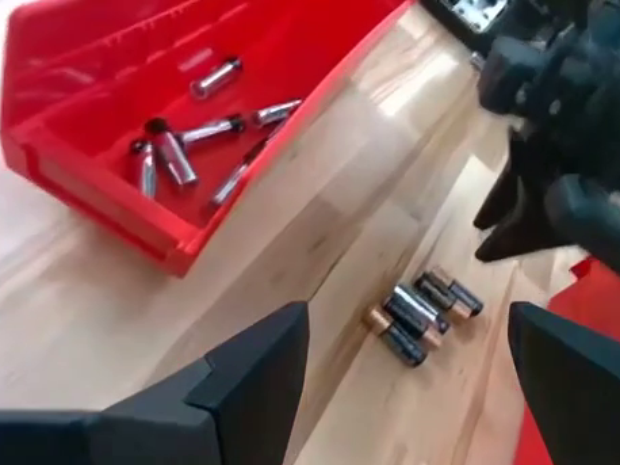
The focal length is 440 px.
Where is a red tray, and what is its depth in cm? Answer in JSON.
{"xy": [106, 56], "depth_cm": 21.2}
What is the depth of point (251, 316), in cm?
25.6
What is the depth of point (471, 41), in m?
0.595
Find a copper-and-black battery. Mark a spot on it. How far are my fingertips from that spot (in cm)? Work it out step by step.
Where the fingertips would meet: pixel (415, 324), depth ~ 11.0 cm
Copper-and-black battery: pixel (379, 320), depth ~ 29.0 cm
Forward = object depth - fingertip depth = 29.0 - 11.0 = 18.0 cm
Right of the fingertips ~ -0.7 cm
Down from the fingertips ~ 2.9 cm
Distance = sqrt(forward**2 + right**2 + down**2) = sqrt(18.0**2 + (-0.7)**2 + 2.9**2) = 18.2 cm
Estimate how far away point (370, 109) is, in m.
0.415
